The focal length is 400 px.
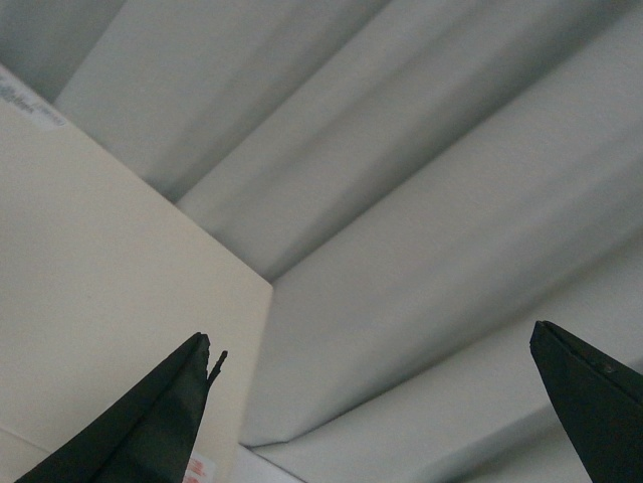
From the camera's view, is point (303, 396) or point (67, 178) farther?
point (303, 396)

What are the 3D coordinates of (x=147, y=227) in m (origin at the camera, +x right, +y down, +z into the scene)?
(-0.114, -0.012, 0.260)

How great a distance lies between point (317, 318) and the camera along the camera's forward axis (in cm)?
34.2

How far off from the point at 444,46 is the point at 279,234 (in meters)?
0.172

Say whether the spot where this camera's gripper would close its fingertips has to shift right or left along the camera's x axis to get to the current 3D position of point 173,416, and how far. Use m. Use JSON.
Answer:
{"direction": "left", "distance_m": 0.038}

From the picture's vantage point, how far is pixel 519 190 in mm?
275

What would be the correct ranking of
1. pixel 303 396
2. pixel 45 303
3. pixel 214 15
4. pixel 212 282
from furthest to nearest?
pixel 303 396 → pixel 212 282 → pixel 214 15 → pixel 45 303

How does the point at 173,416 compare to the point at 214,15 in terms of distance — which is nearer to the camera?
the point at 173,416

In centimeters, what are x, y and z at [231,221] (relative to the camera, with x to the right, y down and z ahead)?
(-6.9, -1.9, 30.7)

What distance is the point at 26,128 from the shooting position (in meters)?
0.236

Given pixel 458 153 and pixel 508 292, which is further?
pixel 508 292

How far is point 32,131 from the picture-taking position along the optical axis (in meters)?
0.238

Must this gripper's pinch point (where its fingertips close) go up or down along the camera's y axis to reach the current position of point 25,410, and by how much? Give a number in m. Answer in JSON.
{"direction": "down", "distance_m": 0.036}

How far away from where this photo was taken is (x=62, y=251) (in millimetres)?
198

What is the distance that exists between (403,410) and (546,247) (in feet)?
0.617

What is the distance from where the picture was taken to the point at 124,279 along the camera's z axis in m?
0.216

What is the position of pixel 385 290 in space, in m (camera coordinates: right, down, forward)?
(0.051, 0.035, 0.322)

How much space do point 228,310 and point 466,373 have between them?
20.7 cm

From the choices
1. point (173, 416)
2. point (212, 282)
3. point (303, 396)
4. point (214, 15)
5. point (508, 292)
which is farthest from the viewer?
point (303, 396)

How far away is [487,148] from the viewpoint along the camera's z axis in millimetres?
265

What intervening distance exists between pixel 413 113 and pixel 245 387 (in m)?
0.202

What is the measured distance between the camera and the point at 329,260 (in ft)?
1.010

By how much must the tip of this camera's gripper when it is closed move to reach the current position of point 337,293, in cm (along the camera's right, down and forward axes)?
(0.4, 1.6, 22.5)

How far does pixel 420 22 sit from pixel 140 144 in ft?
0.651

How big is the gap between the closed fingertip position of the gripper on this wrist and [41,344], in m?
0.136

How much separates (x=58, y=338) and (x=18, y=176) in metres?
0.099

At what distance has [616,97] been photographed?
0.240 meters
